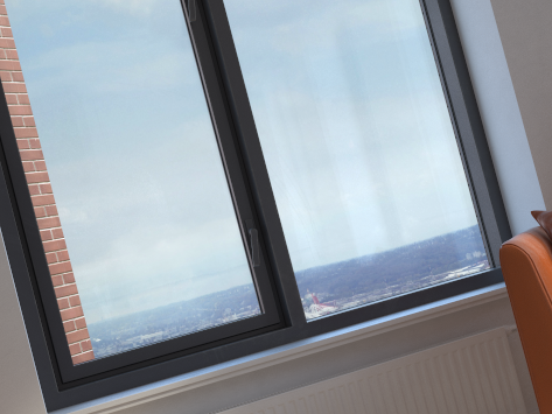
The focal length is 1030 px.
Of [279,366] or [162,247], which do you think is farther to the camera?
[162,247]

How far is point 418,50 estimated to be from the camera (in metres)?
4.38

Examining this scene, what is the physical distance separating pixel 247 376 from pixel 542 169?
137 centimetres

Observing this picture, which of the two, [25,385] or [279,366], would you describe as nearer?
[25,385]

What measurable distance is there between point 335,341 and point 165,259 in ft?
2.51

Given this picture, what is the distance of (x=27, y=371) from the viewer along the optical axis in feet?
11.3

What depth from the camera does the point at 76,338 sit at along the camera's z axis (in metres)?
3.94

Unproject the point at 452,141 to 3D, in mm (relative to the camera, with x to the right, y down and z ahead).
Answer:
(751, -279, 4368)

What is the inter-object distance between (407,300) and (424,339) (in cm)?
25

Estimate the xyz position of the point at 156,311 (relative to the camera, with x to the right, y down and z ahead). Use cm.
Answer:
(-45, 40, 401)

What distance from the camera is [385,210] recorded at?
4265 mm

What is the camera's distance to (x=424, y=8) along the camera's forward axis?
4409 mm

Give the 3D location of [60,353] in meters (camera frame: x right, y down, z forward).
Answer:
(-0.79, 0.54, 3.87)

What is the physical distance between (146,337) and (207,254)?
1.29ft

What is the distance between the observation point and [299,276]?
4.15 m

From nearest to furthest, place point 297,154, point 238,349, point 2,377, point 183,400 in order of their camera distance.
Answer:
1. point 2,377
2. point 183,400
3. point 238,349
4. point 297,154

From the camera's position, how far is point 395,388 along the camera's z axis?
3.75m

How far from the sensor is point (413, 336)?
3899 mm

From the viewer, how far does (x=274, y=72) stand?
4231 millimetres

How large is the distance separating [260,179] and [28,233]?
88 cm

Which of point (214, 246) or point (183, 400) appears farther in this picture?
point (214, 246)

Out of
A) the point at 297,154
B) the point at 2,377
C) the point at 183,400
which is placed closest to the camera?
the point at 2,377

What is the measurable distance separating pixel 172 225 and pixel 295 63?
841 millimetres
